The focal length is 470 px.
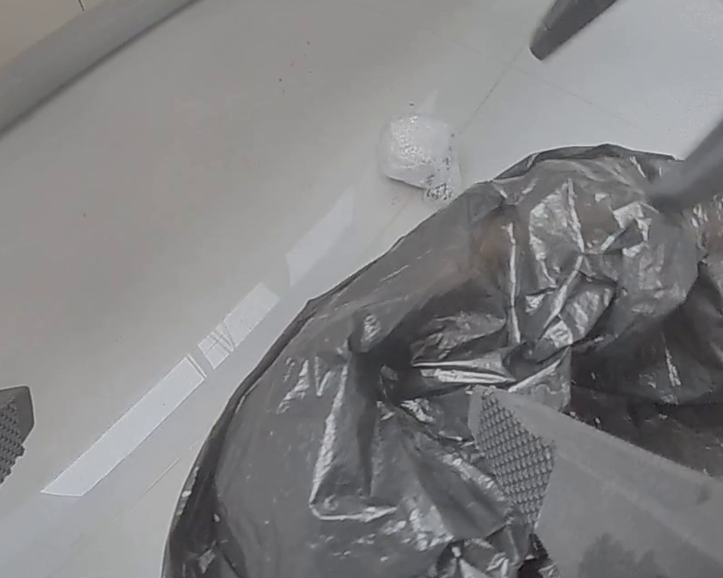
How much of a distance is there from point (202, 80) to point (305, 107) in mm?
140

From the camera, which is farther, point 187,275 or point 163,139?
point 163,139

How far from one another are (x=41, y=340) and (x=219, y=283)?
0.567ft

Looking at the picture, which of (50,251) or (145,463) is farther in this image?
(50,251)

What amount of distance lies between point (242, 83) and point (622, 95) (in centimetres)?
48.5

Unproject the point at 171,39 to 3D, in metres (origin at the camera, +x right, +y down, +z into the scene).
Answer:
(-0.255, -0.342, 0.544)

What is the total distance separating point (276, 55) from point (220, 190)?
0.22m

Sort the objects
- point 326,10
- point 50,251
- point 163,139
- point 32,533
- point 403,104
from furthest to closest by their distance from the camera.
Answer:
point 326,10
point 403,104
point 163,139
point 50,251
point 32,533

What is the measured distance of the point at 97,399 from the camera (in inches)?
13.79

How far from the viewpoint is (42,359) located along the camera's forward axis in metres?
0.35

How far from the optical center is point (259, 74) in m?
0.52

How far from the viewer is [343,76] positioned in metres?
0.53

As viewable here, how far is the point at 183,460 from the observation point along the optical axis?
35.1cm

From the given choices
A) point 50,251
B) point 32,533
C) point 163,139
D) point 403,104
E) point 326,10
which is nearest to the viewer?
point 32,533

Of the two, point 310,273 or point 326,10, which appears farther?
point 326,10

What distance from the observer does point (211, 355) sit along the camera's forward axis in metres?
0.38

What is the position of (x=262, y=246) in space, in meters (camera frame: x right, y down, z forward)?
(-0.090, -0.038, 0.425)

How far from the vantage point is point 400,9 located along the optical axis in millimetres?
596

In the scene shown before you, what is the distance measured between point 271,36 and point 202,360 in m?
0.43

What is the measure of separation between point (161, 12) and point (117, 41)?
0.08 m

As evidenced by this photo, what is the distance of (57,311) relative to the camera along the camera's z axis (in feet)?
1.23

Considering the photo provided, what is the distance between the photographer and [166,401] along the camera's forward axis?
0.36 meters

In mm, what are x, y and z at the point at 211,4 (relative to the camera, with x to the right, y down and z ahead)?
(-210, -421, 583)
